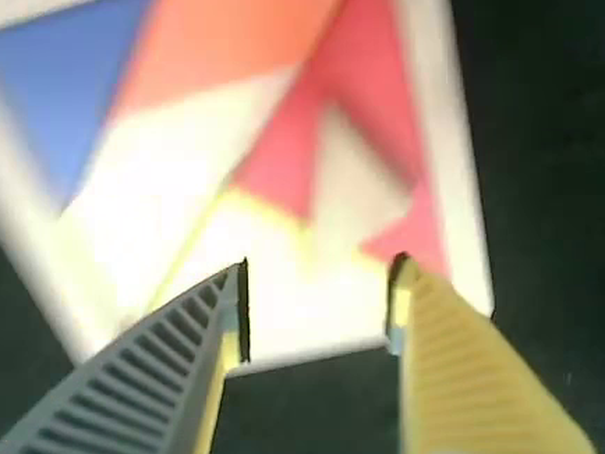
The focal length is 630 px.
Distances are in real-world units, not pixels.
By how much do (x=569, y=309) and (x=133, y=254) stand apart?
4.91 inches

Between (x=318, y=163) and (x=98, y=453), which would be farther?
(x=318, y=163)

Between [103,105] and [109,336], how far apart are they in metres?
0.074

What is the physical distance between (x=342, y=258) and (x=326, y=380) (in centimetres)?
4.6

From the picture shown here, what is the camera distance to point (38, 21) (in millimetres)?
141

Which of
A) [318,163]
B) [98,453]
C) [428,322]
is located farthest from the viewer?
[318,163]

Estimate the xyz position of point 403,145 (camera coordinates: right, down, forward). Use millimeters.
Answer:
(25, -21, 159)

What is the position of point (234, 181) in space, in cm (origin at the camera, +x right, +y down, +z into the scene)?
(-1.8, -1.2, 16.4)

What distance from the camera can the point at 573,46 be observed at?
14.7cm

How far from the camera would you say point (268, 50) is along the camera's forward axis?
0.147 m

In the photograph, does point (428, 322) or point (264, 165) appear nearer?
point (428, 322)

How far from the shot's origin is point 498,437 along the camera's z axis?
0.085 metres

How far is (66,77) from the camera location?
149mm

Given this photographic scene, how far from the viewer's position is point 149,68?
0.148 metres

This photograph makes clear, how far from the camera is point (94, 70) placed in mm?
148

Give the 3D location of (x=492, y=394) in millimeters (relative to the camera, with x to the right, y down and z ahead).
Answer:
(27, 24, 93)

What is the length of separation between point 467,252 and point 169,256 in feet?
0.270

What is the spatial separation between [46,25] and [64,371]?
10.9 centimetres

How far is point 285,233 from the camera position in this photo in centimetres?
17.2

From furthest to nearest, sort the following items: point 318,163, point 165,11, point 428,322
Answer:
point 318,163
point 165,11
point 428,322

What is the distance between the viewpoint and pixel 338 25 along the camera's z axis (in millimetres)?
144

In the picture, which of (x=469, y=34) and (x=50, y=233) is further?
(x=50, y=233)
